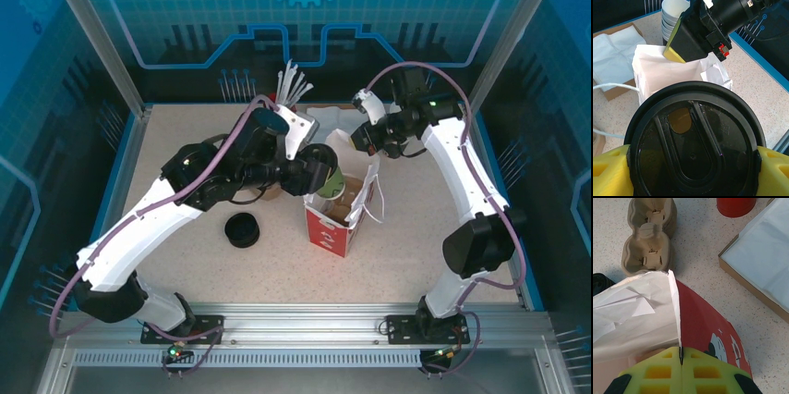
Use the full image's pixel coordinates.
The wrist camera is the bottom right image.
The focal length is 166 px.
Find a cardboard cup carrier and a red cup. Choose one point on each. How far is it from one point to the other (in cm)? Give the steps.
Cardboard cup carrier: at (647, 237), depth ≈ 35.2 cm
Red cup: at (736, 199), depth ≈ 34.2 cm
Offset across the image ≈ 20.2 cm
Depth offset = 35.2 - 34.2 = 1.0 cm
Straight-line distance = √(offset across the image² + depth offset²) = √(20.2² + 1.0²) = 20.2 cm
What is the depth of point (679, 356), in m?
0.078
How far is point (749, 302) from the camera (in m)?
0.339
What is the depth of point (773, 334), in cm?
31.2
